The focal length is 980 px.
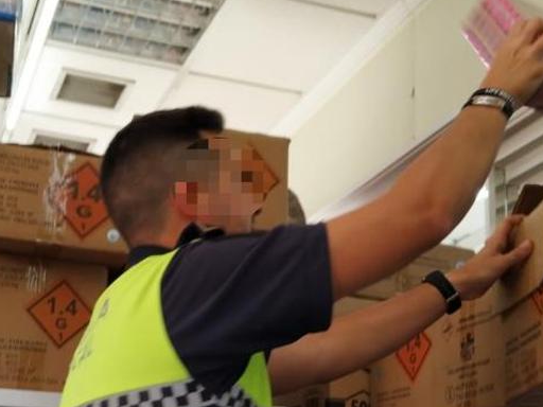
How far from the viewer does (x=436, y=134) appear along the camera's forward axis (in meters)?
2.87

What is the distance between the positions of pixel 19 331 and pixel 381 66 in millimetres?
1994

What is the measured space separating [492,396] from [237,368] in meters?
0.51

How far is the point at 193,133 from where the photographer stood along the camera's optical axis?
4.52 feet

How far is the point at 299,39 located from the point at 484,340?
7.10 feet

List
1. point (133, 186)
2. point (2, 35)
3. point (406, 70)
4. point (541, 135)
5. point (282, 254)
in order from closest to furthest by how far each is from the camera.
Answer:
1. point (282, 254)
2. point (133, 186)
3. point (2, 35)
4. point (541, 135)
5. point (406, 70)

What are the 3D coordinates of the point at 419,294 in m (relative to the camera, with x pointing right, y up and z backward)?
(0.23, -0.14, -1.52)

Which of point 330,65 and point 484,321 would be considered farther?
point 330,65

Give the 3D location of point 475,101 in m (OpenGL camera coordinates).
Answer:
(0.27, 0.13, -1.30)

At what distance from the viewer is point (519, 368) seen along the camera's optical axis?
4.61ft

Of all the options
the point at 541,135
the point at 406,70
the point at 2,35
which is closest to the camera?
the point at 2,35

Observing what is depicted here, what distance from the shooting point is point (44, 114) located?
4.22m

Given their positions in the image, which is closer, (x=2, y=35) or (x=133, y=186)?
(x=133, y=186)

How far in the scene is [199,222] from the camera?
1299 millimetres

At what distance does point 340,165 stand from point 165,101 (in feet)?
2.63

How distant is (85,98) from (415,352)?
8.27 feet

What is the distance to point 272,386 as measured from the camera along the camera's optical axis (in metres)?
1.60

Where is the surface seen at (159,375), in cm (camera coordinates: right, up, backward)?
(-13, -20, -115)

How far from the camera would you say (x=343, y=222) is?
1145 millimetres

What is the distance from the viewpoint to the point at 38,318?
191 cm

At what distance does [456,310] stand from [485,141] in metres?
0.35

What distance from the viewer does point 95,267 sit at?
200cm

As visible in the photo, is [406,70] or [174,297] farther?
[406,70]
